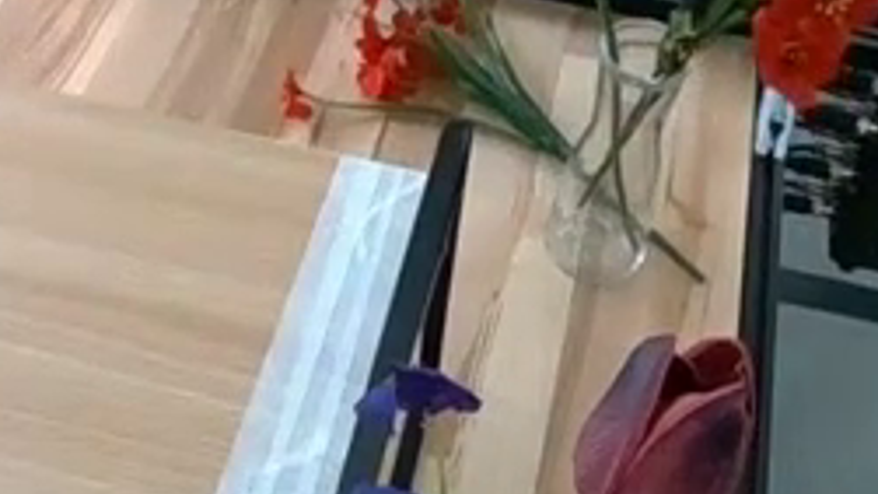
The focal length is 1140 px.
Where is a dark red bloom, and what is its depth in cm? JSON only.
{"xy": [662, 446], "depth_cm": 22.6}
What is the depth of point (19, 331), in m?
0.400
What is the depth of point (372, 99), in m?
0.697
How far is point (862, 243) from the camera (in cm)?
90.7
